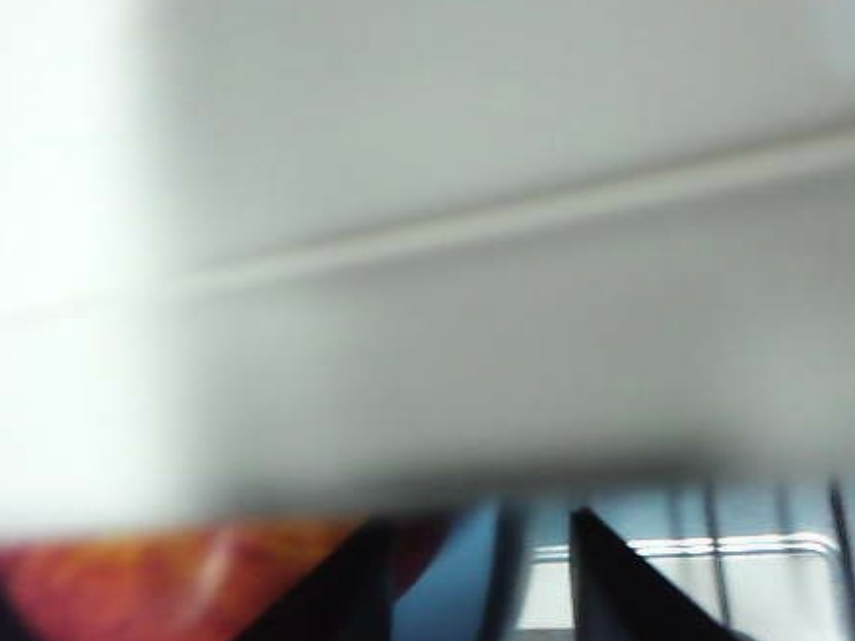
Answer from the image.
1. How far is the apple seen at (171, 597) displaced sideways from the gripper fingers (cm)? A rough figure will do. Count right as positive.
-5
